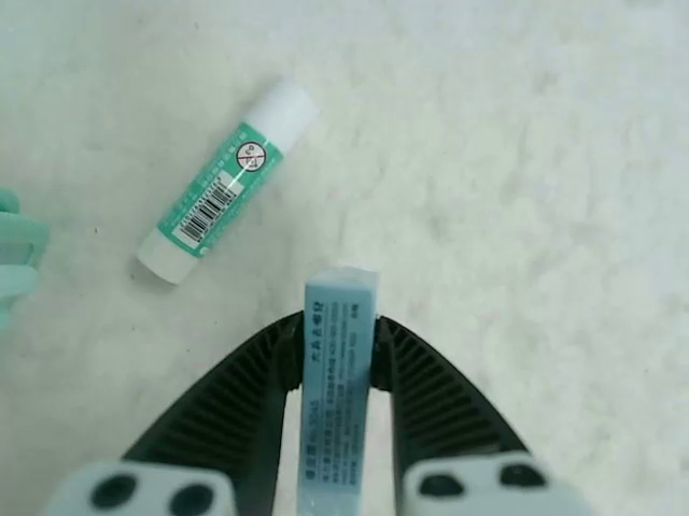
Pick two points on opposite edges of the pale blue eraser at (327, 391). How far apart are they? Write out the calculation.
True span ~ 1.7 cm
Opposite edges: (303, 390), (367, 393)
Apparent span = sqrt((367 - 303)**2 + (393 - 390)**2) = 64 px
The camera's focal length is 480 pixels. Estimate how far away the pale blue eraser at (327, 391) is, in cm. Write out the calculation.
Depth = focal length * true span / apparent span = 480 * 1.7 / 64 = 12.8 cm
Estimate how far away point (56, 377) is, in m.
0.182
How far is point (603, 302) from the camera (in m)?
0.178
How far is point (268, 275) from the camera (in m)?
0.182
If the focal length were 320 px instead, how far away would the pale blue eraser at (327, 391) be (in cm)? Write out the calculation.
Depth = focal length * true span / apparent span = 320 * 1.7 / 64 = 8.5 cm
